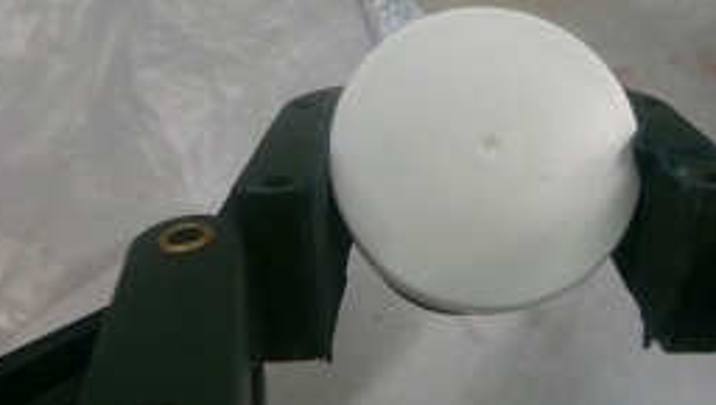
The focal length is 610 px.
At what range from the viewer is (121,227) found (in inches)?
8.22

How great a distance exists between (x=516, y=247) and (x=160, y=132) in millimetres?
187

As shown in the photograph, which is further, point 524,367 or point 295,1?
point 295,1

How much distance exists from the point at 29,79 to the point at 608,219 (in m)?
0.239

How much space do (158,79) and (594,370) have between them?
0.189m

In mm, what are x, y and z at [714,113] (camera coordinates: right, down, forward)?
(147, -37, 232)

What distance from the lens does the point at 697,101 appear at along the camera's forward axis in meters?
0.235

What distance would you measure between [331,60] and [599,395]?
0.163 meters

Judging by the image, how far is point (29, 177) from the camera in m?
0.220

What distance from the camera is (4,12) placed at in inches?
10.71

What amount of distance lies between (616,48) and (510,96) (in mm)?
214

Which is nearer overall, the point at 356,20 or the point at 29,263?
the point at 29,263

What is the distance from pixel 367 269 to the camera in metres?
0.197

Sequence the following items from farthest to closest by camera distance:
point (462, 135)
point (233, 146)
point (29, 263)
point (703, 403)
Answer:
point (233, 146)
point (29, 263)
point (703, 403)
point (462, 135)

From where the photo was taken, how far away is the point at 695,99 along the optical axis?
0.236 m

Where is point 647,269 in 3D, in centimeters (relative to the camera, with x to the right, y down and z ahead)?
(3.5, 0.8, 6.9)

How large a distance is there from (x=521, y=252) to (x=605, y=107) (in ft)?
0.070

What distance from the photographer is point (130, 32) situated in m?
0.258

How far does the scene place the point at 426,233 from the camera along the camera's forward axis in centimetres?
7.0

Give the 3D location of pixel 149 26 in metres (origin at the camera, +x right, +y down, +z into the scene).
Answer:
(-0.085, -0.073, 0.261)

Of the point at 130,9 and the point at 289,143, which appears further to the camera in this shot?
the point at 130,9

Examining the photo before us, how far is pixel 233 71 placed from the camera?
24.7cm

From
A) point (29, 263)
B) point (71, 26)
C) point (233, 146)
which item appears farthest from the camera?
point (71, 26)
